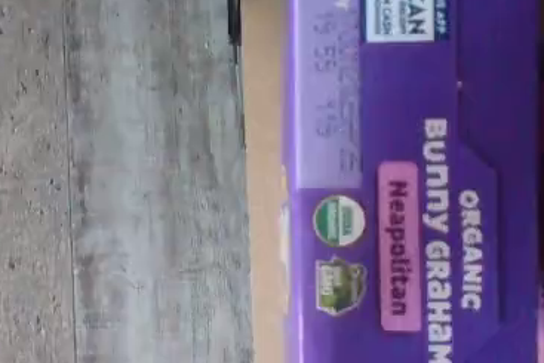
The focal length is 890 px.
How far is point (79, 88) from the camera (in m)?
0.45
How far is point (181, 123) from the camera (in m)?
0.45
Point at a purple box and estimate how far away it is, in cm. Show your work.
Position in the image: (411, 98)
Opposite edges: (288, 187), (537, 187)
Apparent size = 537 − 288 = 249 px
Physical size ≈ 4.6 cm
Distance = focal length × physical size / apparent size = 890 × 4.6 / 249 = 16.4 cm
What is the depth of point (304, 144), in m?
0.17
